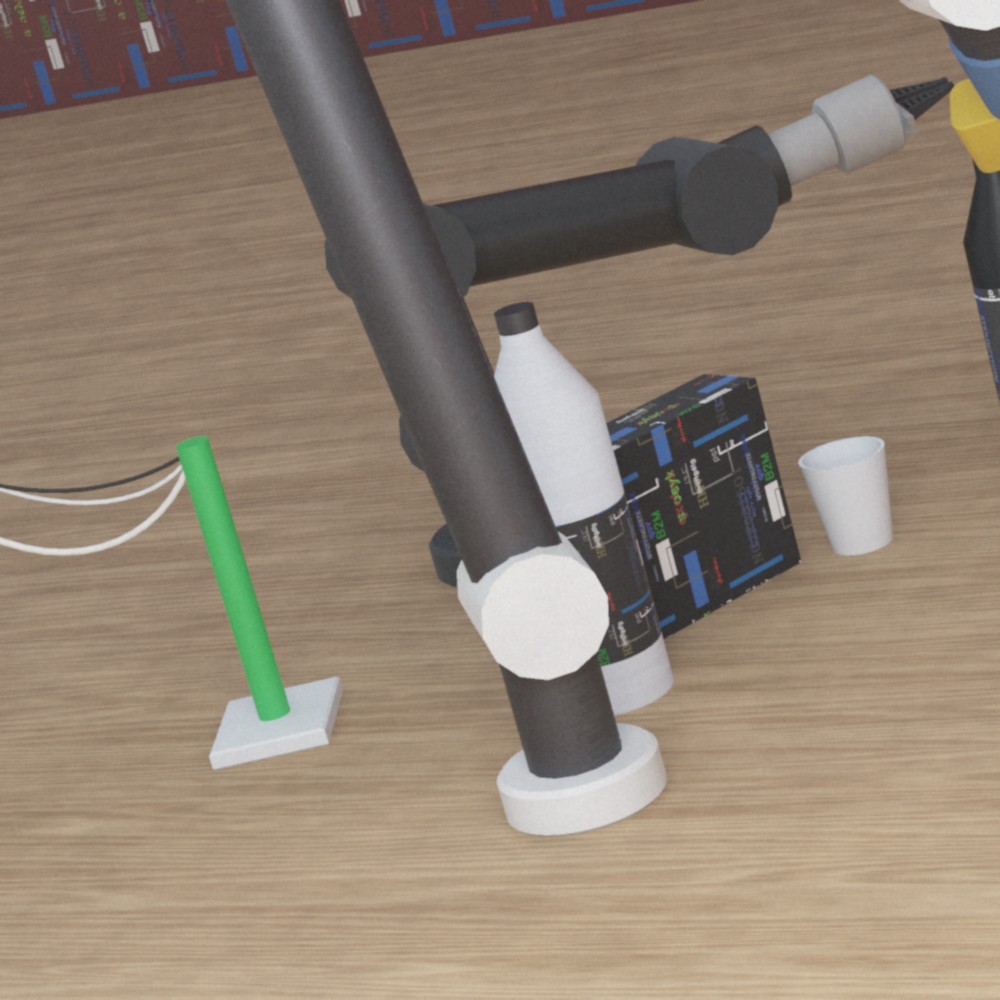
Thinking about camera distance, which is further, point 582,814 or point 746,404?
point 746,404

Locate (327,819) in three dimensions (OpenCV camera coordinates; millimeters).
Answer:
(-126, 234, 2438)

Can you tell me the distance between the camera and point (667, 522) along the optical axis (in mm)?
2600

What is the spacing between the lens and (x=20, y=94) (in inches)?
235.43

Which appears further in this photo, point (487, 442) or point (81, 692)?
point (81, 692)

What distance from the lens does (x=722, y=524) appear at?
2636mm

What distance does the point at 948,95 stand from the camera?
417.1cm

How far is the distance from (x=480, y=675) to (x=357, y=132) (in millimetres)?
617

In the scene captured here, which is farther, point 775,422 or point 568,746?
point 775,422

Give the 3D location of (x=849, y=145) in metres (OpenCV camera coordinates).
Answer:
(0.309, -0.313, 2.941)

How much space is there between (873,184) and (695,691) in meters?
1.467

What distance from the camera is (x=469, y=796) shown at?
2409 millimetres

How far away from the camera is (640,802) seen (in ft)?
7.531

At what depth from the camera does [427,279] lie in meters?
2.195

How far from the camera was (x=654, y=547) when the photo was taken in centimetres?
259.4

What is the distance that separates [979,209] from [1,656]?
0.968m

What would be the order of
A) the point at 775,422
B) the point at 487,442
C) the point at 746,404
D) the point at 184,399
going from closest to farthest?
the point at 487,442 < the point at 746,404 < the point at 775,422 < the point at 184,399

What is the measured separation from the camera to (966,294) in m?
3.304

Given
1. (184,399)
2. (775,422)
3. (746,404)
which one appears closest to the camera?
(746,404)

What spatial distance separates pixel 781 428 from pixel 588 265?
2.689 feet

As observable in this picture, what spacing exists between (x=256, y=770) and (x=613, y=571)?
33.4cm

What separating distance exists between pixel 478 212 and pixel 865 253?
0.849m

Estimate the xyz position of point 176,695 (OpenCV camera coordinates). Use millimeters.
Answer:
(-271, 164, 2786)
